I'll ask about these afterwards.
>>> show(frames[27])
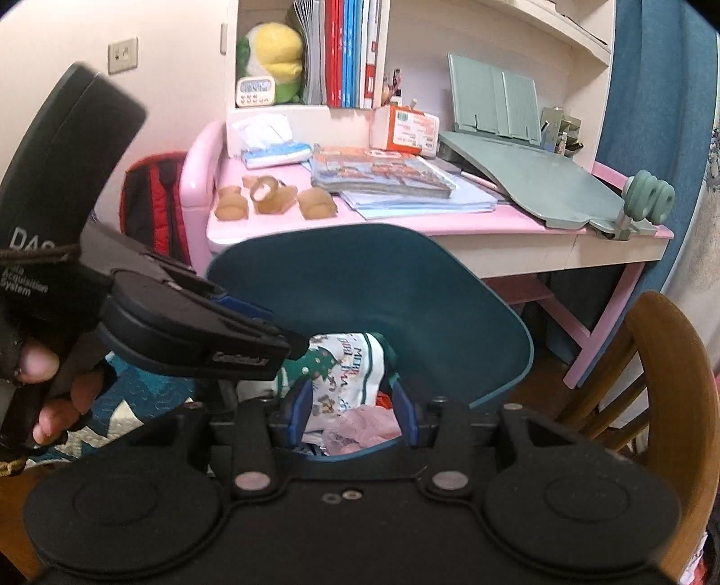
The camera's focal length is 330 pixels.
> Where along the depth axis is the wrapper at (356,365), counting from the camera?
15.4 in
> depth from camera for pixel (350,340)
15.8 in
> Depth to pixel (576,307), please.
43.3 in
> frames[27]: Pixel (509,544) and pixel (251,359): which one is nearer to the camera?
Pixel (509,544)
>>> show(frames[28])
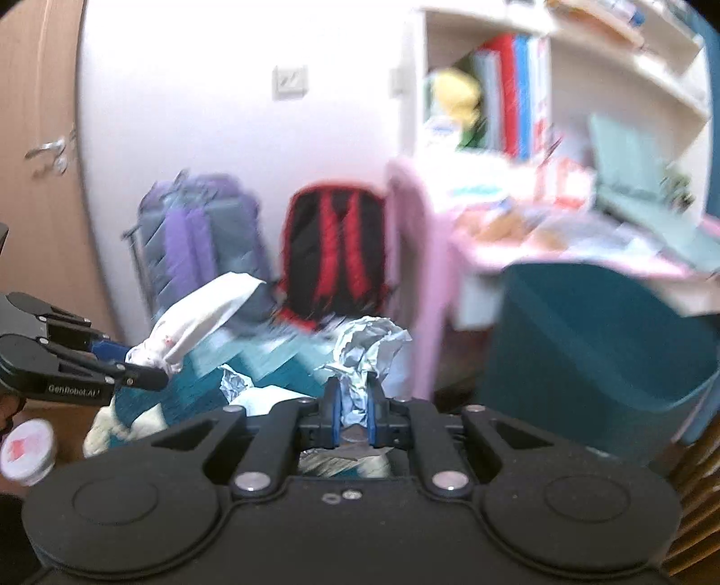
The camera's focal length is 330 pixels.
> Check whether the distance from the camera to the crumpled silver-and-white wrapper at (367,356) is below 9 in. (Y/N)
Y
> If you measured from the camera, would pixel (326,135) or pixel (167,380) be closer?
Pixel (167,380)
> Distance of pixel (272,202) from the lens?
34.7 in
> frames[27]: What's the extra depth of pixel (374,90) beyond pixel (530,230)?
5.9 in
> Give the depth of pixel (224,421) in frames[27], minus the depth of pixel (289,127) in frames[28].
-27.8 in
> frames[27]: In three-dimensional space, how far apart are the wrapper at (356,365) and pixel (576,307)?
44.2 in
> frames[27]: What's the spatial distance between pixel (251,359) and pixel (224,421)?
1.9 in
